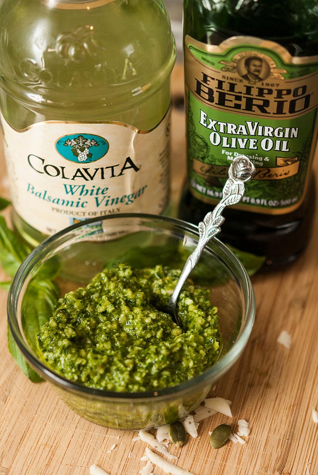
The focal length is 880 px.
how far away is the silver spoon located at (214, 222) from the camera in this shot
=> It's roughly 37.5 centimeters from the lens.
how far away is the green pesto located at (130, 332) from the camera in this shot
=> It's roughly 35.7 centimeters from the lens.
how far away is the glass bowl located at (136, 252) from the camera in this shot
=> It's roughly 40.9 centimeters from the lens.
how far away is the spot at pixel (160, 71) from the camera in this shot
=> It's roughly 37.8 centimeters from the lens.
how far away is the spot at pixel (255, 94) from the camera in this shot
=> It's roughly 36.5 centimeters from the lens.
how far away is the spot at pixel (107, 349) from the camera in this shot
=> It's roughly 34.8 centimeters from the lens.
